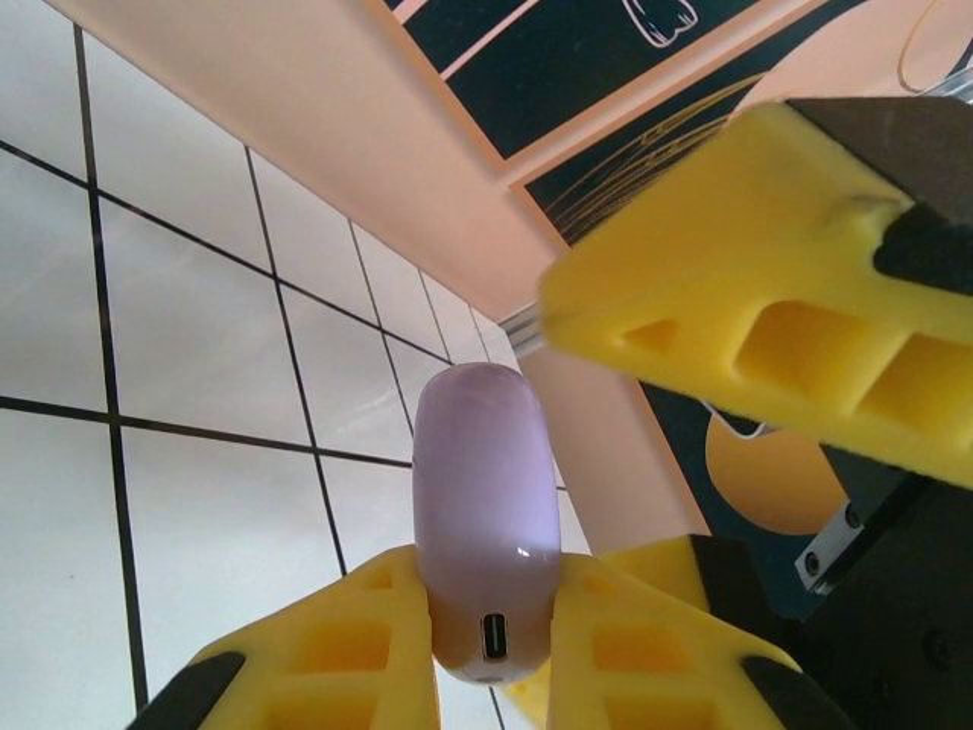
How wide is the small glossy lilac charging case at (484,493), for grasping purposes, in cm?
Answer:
1.9 cm.
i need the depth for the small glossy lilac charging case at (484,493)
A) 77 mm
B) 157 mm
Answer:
A
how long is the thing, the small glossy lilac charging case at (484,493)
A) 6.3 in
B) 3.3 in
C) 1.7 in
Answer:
C
